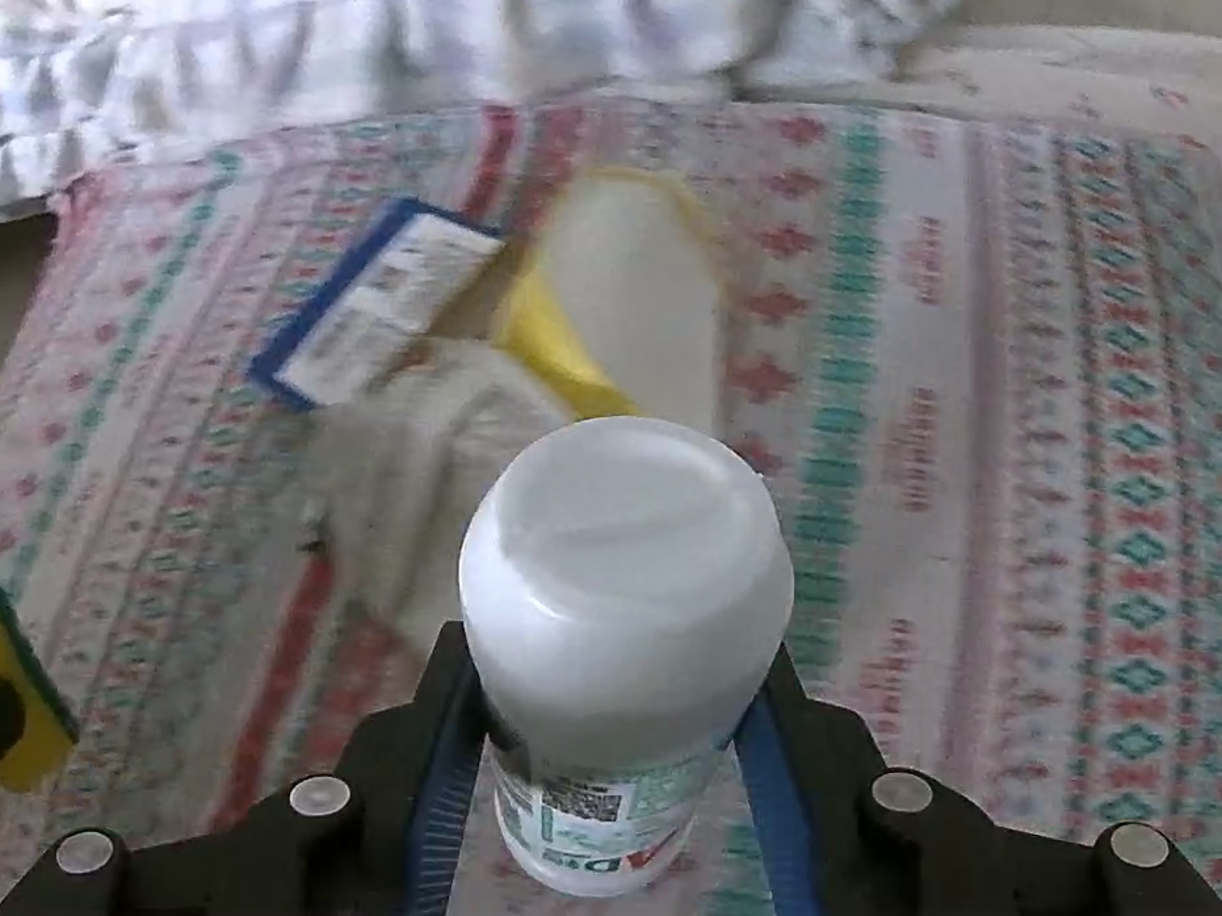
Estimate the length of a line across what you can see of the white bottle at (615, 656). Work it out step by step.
Actual size ~ 3.7 cm
Endpoints: (480, 679), (787, 627)
Size in pixels = sqrt((787 - 480)**2 + (679 - 627)**2) = 311 px
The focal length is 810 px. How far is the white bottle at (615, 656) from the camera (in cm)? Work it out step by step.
Distance from the camera = focal length * actual size / size in pixels = 810 * 3.7 / 311 = 9.6 cm
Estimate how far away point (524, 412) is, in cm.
18.1
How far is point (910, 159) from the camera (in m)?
0.272
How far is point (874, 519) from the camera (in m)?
0.212
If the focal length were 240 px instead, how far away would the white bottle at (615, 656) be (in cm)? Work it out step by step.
Distance from the camera = focal length * actual size / size in pixels = 240 * 3.7 / 311 = 2.9 cm
